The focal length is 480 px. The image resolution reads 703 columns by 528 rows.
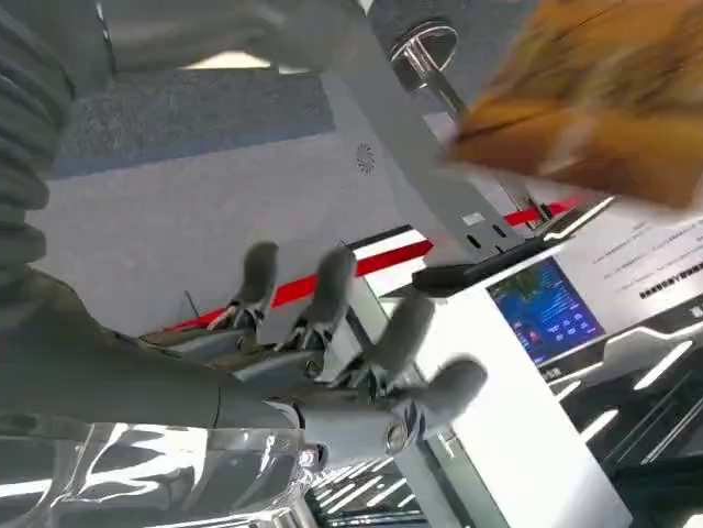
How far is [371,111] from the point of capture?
4.652ft

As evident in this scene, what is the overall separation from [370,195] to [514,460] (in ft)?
6.33

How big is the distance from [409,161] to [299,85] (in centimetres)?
67.5

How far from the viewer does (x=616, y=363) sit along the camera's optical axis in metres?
5.38

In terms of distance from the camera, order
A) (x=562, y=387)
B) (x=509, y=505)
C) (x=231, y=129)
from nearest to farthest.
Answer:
(x=231, y=129), (x=509, y=505), (x=562, y=387)

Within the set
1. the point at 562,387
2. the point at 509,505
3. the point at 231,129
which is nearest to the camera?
the point at 231,129

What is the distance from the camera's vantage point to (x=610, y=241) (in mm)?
6006

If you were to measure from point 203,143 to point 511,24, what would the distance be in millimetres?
1487

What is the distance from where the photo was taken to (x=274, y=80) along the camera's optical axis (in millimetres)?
1707

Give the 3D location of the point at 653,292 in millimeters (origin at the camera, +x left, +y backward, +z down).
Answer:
(-3732, -5710, 346)

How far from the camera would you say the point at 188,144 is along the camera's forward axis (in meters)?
1.77

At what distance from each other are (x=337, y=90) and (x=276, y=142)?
23.67 inches

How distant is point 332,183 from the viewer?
99.40 inches

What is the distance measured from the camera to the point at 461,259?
1.23 meters

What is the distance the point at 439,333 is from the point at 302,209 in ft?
4.57

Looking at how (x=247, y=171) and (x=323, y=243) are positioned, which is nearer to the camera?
(x=247, y=171)

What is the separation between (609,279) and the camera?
597.0 centimetres

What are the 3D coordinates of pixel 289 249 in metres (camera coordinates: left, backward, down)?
(0.382, -2.968, -0.092)

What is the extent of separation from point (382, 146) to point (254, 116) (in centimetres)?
67.6

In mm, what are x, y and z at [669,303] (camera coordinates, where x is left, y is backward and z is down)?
(-3869, -5601, 473)

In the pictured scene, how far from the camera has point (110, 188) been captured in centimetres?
175.4

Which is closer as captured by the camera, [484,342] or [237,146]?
[237,146]
